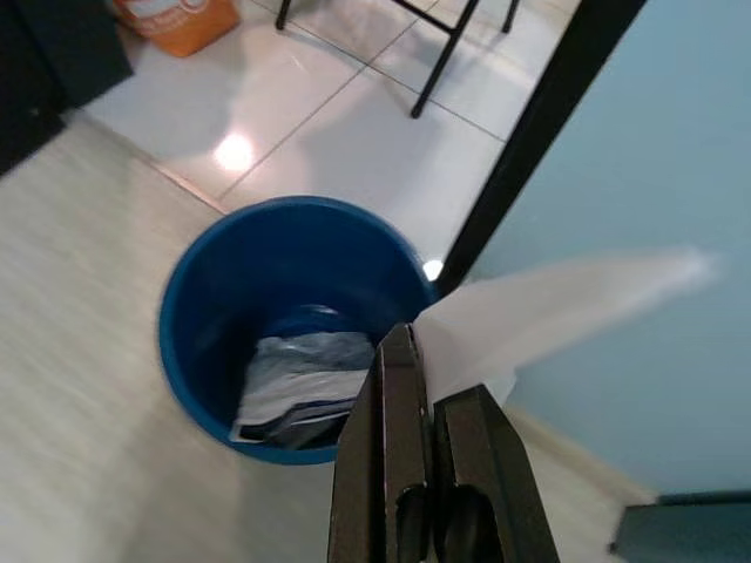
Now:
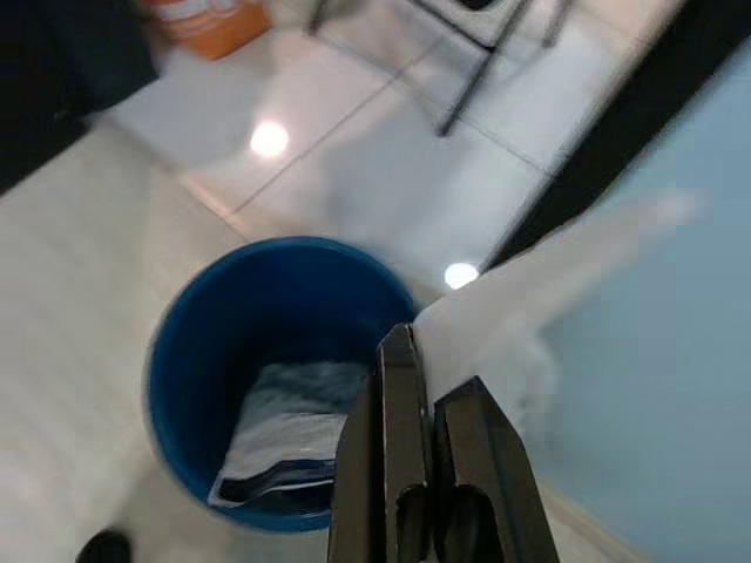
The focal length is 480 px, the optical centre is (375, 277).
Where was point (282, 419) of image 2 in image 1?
[287, 377]
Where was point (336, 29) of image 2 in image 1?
[304, 23]
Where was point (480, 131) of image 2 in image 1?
[450, 111]
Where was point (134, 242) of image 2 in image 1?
[120, 233]
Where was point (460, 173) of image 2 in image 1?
[434, 150]
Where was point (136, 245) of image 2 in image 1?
[123, 236]
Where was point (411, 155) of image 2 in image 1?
[386, 136]
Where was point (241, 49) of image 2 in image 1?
[211, 46]
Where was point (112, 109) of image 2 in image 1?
[86, 106]
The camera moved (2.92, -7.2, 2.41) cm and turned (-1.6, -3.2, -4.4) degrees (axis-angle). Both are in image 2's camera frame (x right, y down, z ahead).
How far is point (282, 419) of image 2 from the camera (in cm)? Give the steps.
In image 1: (287, 377)
Lens distortion: small
Corrected for the turn = (287, 377) rotated by (1.6, 3.2, 4.4) degrees = (308, 356)
Parallax in y = 356 − 419 = -63 px
Pixels from centre = 356 − 277 = 79 px
Depth = (focal length × move down − pixels from centre × move ahead) ÷ parallax = (480 × (-7.2) − 79 × 2.41) ÷ (-63) = (-3456 − 190.39) ÷ (-63) = -3646.39 ÷ (-63) = 57.9 cm
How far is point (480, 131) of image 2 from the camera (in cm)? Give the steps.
In image 1: (450, 111)
Lens distortion: small
Corrected for the turn = (450, 111) rotated by (1.6, 3.2, 4.4) degrees = (492, 101)
Parallax in y = 101 − 131 = -30 px
Pixels from centre = 101 − 277 = -176 px
Depth = (focal length × move down − pixels from centre × move ahead) ÷ parallax = (480 × (-7.2) − (-176) × 2.41) ÷ (-30) = (-3456 − (-424.16)) ÷ (-30) = -3031.84 ÷ (-30) = 101.1 cm
